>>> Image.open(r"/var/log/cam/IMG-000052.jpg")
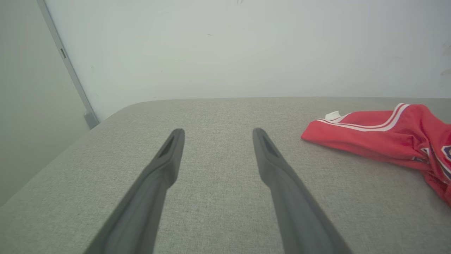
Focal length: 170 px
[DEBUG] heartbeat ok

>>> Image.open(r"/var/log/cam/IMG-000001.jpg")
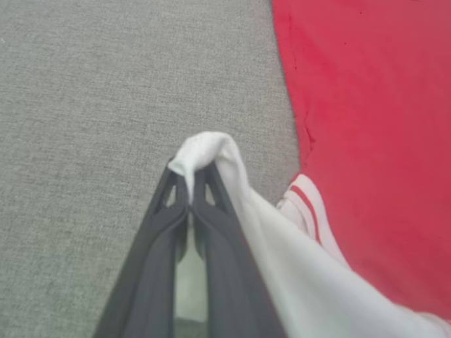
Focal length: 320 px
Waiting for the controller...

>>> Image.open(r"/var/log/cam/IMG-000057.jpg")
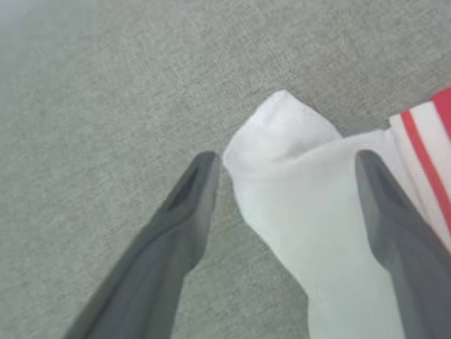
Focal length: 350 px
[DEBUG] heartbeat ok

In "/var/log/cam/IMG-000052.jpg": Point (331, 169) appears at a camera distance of 23.9 centimetres.
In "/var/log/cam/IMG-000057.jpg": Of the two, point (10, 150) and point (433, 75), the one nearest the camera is point (433, 75).
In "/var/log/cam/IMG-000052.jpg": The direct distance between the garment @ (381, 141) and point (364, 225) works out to 11.8 centimetres.
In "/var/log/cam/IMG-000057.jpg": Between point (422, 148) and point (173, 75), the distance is 11.7 centimetres.
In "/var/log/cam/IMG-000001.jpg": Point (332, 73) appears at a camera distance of 23.3 centimetres.
